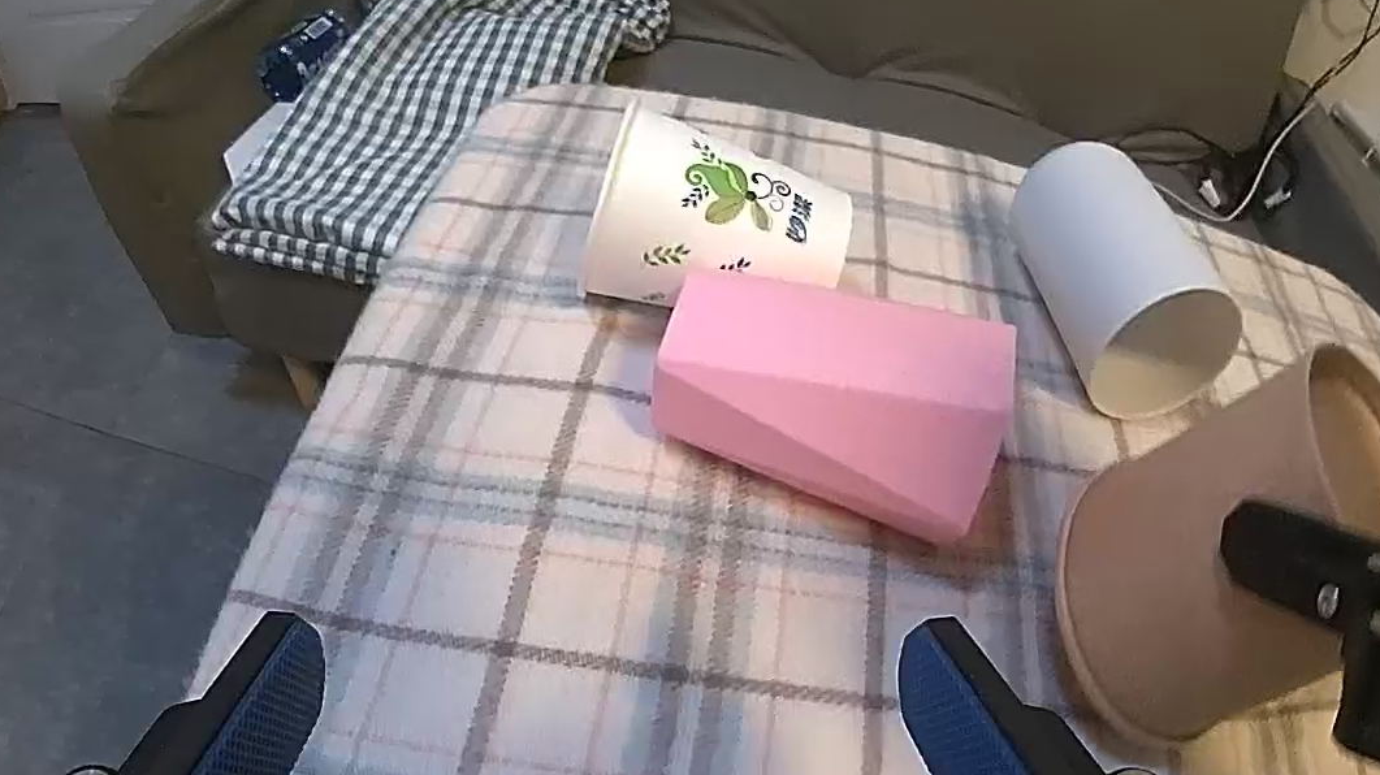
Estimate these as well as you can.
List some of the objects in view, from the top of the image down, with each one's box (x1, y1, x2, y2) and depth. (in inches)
1. white cylindrical cup: [580, 103, 852, 304], 9.4 in
2. white cylindrical cup: [1012, 142, 1242, 420], 10.4 in

